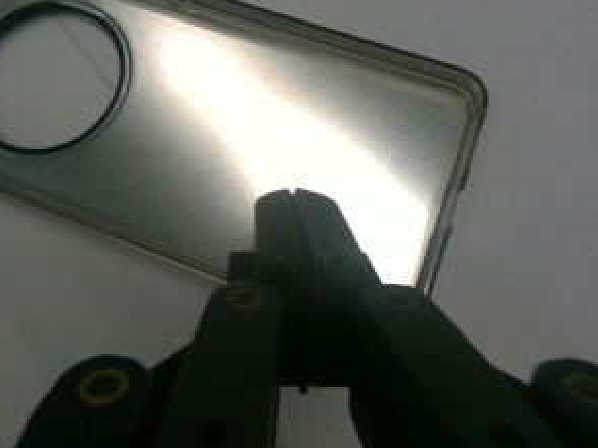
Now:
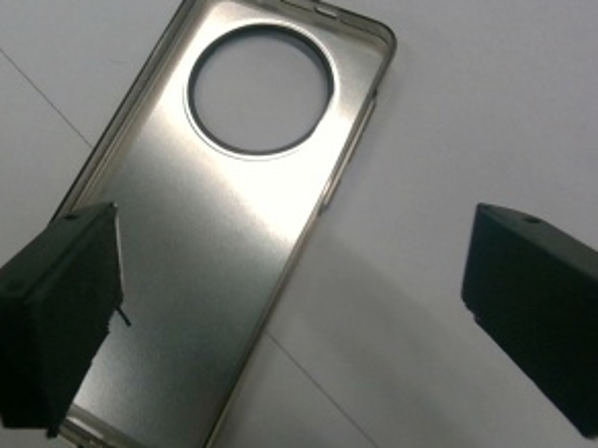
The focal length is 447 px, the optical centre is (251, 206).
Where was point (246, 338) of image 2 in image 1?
hidden
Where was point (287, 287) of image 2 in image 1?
hidden
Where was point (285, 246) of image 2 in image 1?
hidden
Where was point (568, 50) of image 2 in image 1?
out of view
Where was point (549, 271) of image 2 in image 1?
on the gripper
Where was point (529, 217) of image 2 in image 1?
on the gripper
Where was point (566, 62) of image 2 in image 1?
out of view
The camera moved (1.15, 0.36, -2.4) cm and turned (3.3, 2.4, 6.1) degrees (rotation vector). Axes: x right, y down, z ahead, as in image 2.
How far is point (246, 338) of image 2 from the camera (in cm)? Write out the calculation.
In image 1: hidden, so can't triangulate
Depth by eye ≈ 14.2 cm
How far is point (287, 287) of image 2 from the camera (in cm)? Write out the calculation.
In image 1: hidden, so can't triangulate
Depth by eye ≈ 14.5 cm
